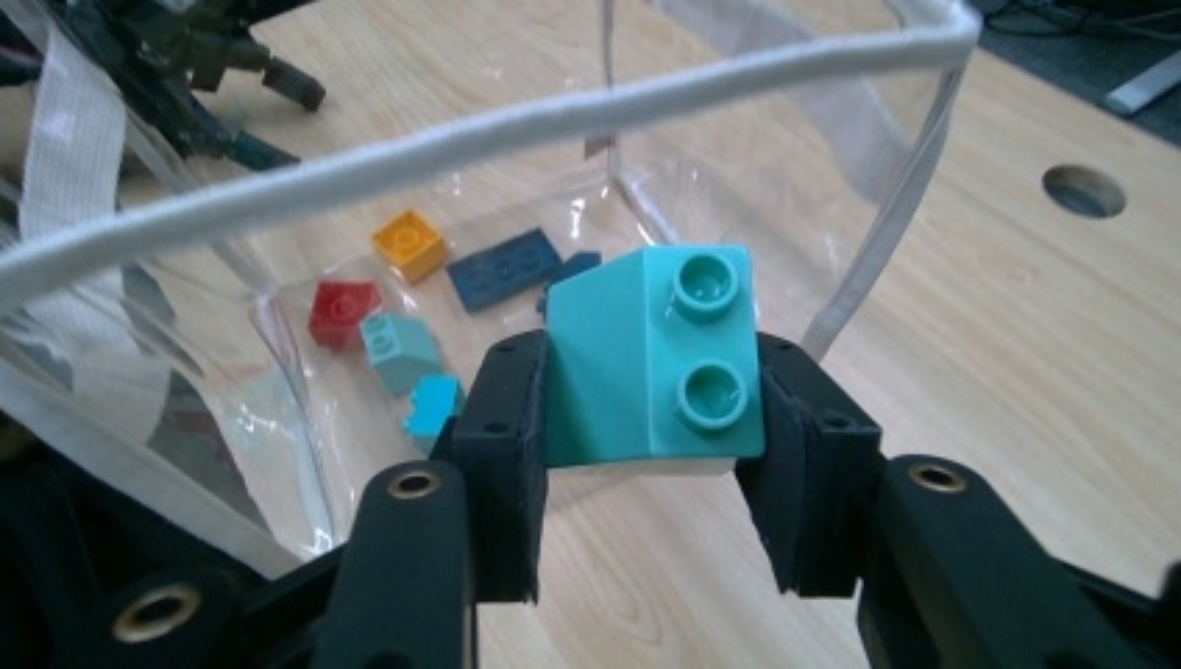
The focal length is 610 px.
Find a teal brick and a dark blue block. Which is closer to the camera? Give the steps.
Teal brick: pixel (653, 397), depth ~ 8.3 cm
Dark blue block: pixel (519, 263), depth ~ 35.6 cm
Compare the depths: 8.3 < 35.6
Answer: teal brick
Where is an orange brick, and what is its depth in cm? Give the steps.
Position in the image: (410, 243)
Edges: (389, 221), (432, 268)
Size in the image = sqrt((432 - 389)**2 + (268 - 221)**2) = 64 px
Real size ~ 3.9 cm
Distance = focal length * real size / size in the image = 610 * 3.9 / 64 = 37.2 cm
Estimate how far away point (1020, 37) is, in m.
1.532
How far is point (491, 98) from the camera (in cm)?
46.0
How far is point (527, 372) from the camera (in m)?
0.089
